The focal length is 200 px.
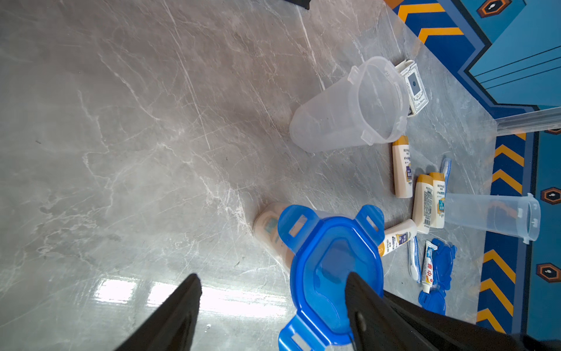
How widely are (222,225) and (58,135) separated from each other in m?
0.190

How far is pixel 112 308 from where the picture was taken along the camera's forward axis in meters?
0.213

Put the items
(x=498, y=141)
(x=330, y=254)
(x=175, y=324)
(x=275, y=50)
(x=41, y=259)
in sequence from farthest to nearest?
(x=498, y=141)
(x=275, y=50)
(x=41, y=259)
(x=330, y=254)
(x=175, y=324)

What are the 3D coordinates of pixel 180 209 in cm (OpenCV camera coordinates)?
(-11.6, 4.3, 24.3)

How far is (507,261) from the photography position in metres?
0.587

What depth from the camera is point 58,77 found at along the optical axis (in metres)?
0.198

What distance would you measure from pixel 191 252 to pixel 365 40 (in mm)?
466

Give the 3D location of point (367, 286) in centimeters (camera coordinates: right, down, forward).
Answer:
(3.9, 4.5, 8.3)

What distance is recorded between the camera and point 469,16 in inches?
16.52

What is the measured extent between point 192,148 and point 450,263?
0.643 m

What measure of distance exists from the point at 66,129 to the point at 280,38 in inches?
11.46

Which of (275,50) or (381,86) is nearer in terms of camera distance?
(381,86)

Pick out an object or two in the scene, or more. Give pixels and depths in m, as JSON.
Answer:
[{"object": "tabletop", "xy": [121, 293], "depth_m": 0.217}]

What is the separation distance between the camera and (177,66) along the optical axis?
24.4 centimetres

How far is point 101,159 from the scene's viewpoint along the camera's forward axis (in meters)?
0.211

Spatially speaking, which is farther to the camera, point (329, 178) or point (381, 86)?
point (329, 178)

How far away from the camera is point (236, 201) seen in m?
0.273

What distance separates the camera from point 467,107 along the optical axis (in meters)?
0.565
